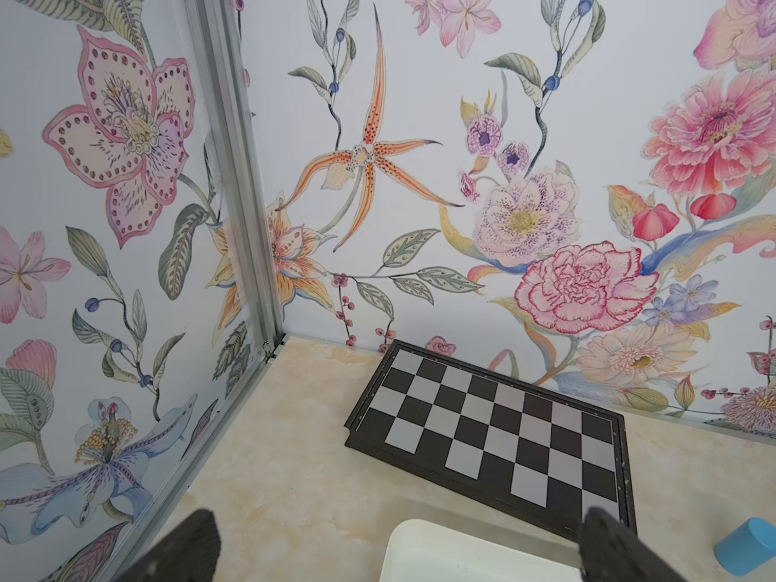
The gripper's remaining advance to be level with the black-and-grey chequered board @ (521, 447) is twenty-six centimetres.
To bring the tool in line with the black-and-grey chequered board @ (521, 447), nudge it right.
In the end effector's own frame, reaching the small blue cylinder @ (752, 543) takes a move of thirty-three centimetres right, twenty-five centimetres down and sixteen centimetres forward.
